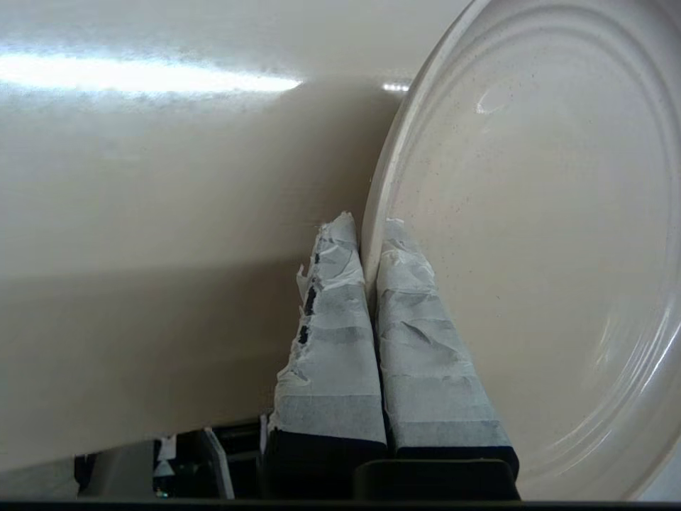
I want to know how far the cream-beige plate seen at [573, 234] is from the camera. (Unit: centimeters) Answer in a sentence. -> The cream-beige plate seen at [573, 234] sits 18.7 cm from the camera.
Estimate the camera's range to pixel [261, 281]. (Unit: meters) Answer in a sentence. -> Pixel [261, 281] appears at a camera distance of 0.202 m.
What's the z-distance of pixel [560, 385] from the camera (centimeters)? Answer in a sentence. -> Seen from the camera, pixel [560, 385] lies at a depth of 19.4 cm.
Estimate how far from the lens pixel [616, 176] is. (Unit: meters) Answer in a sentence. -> The distance from the camera to pixel [616, 176] is 0.187 m.
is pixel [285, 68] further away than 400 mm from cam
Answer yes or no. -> No
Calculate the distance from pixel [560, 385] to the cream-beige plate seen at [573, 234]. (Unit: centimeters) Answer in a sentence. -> The cream-beige plate seen at [573, 234] lies at a distance from pixel [560, 385] of about 6.3 cm.
